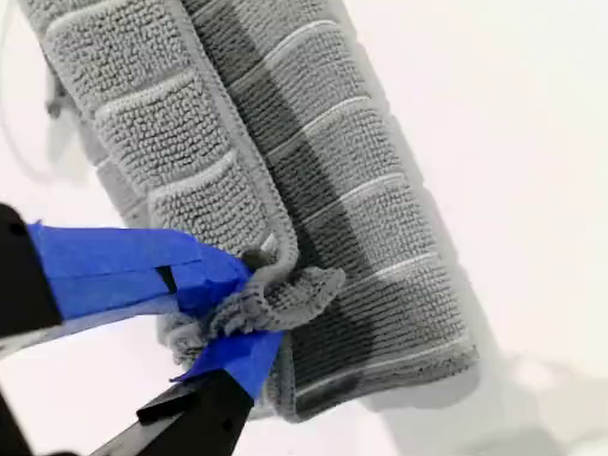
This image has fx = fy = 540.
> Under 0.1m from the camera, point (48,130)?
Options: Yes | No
No
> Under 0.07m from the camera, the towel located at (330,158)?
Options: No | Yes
No
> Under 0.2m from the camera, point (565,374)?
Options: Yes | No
Yes
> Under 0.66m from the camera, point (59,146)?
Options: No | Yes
Yes
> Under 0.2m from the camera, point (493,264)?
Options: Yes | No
Yes
